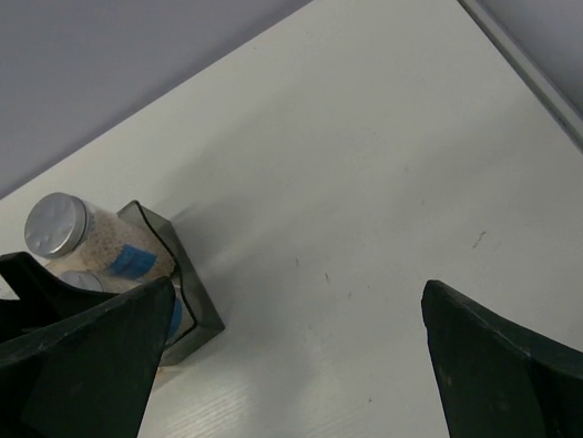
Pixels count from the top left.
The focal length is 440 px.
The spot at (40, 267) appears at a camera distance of 11 inches.
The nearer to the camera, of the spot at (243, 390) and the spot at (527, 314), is the spot at (527, 314).
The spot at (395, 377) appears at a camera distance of 15 inches.
